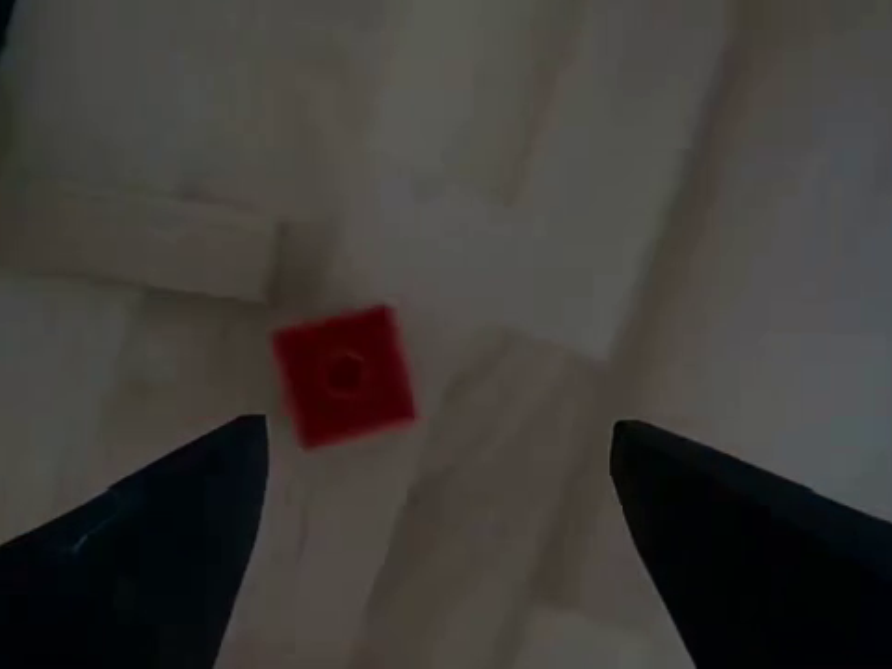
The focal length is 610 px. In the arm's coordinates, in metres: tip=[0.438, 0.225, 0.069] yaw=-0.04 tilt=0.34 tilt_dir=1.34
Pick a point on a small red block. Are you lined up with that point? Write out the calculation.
Small red block: at (344, 378)
Where the gripper would land: (417, 403)
Offset right in the picture ≈ -0.019 m
Offset up in the picture ≈ 0.007 m
Picture right, in the arm's axes = (cos(yaw), sin(yaw)) = (cos(-0.04), sin(-0.04)) = (0.999, -0.040)
Picture up, in the arm's axes = (-sin(yaw), cos(yaw)) = (0.040, 0.999)
Move = offset right × picture right + offset up × picture up = -0.019 × (0.999, -0.040) + 0.007 × (0.040, 0.999) = (-0.019, 0.008) m
Target = tip + move = (0.438, 0.225) + (-0.019, 0.008) = (0.419, 0.233) m
Length of the move = √((-0.019)² + 0.008²) = 0.021 m
Lined up (within 0.02 m)? 0.021 ≥ 0.02, so no
